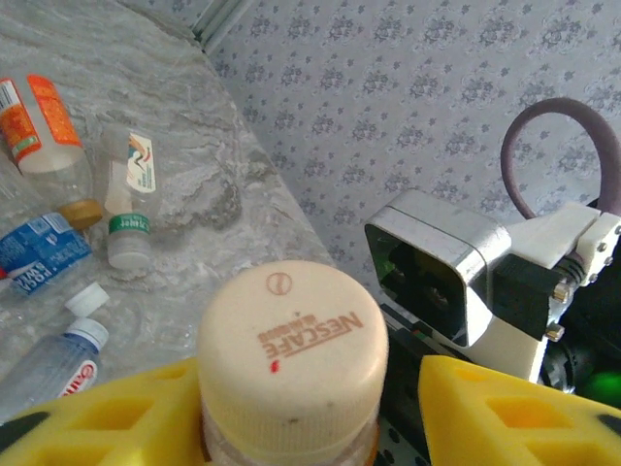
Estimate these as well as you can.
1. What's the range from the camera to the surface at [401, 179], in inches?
27.9 inches
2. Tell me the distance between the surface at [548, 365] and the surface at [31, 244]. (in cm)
35.8 centimeters
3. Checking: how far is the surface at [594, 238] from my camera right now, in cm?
11.0 centimeters
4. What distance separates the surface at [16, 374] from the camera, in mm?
281 millimeters
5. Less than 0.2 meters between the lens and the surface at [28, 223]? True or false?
false
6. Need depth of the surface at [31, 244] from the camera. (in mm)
300 millimeters
